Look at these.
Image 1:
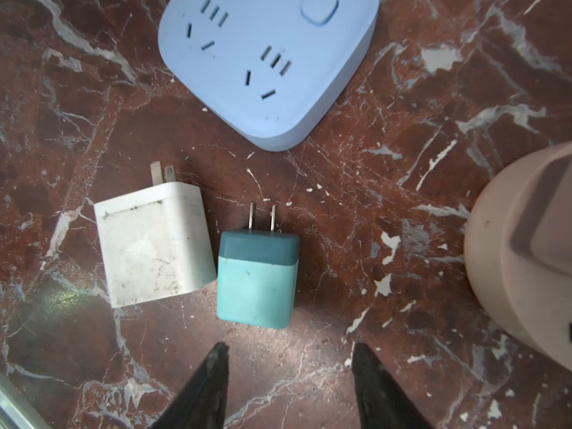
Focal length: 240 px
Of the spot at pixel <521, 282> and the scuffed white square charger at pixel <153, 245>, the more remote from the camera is the scuffed white square charger at pixel <153, 245>.
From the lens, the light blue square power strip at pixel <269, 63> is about 121 mm away.
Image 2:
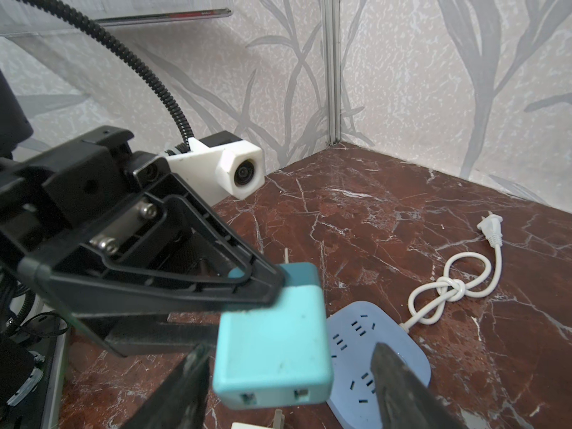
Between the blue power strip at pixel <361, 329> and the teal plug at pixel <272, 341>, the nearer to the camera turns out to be the teal plug.
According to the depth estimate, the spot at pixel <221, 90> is 583 mm from the camera.
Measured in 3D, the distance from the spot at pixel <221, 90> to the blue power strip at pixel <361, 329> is 562 mm.
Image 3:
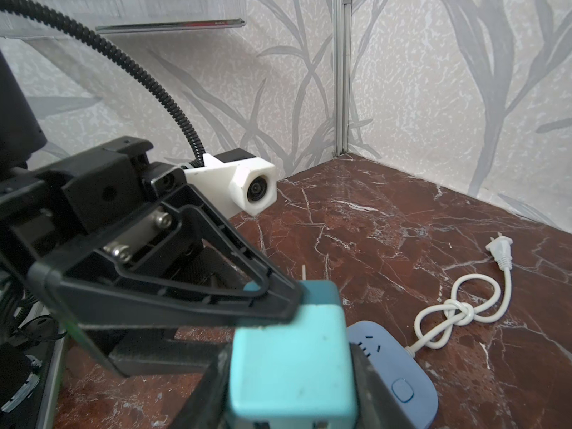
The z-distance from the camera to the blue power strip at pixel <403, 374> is 226 mm.
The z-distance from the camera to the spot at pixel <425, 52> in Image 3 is 508 mm.
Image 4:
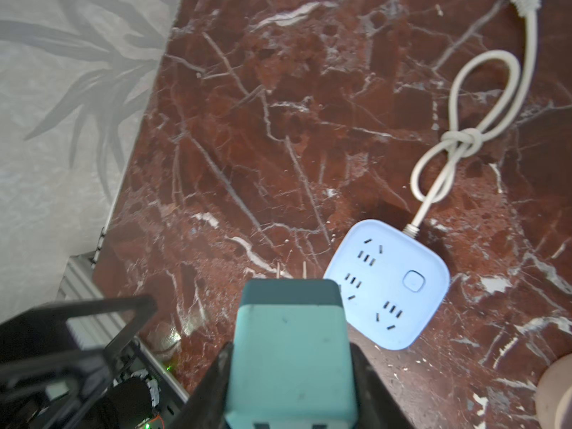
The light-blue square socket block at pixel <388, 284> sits 227 mm from the camera.
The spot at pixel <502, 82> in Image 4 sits 223 mm from the camera.
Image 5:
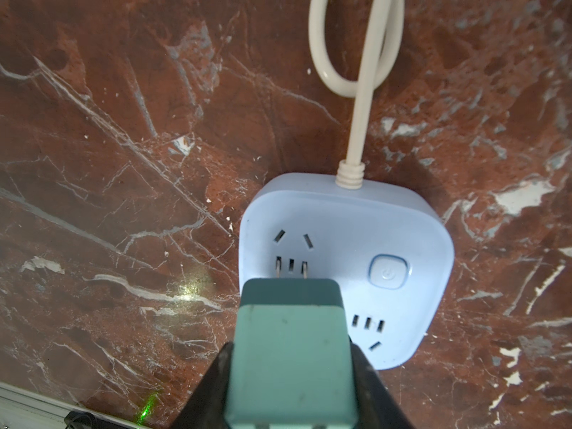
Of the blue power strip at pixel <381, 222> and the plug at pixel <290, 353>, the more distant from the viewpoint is the blue power strip.
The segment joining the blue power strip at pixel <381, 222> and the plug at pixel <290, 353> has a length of 58 mm.
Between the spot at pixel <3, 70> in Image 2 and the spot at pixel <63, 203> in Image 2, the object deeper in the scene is the spot at pixel <3, 70> in Image 2.
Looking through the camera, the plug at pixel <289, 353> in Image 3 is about 78 mm away.
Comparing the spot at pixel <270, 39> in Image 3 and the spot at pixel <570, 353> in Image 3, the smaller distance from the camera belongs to the spot at pixel <570, 353> in Image 3.
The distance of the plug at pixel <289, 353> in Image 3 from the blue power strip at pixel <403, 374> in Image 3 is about 209 mm.
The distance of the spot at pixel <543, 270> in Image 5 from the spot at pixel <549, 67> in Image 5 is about 93 mm.
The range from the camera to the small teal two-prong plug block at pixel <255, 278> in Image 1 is 124 mm.
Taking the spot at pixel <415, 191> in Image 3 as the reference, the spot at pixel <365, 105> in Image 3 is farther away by 154 mm.
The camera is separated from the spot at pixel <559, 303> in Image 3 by 292 mm.
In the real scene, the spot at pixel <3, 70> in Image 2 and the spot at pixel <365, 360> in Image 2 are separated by 660 mm, point to point.
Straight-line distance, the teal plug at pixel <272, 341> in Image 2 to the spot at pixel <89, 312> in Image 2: 69 mm.
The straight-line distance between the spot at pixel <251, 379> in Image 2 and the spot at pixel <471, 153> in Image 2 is 602 mm.
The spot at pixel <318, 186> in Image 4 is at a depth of 294 mm.
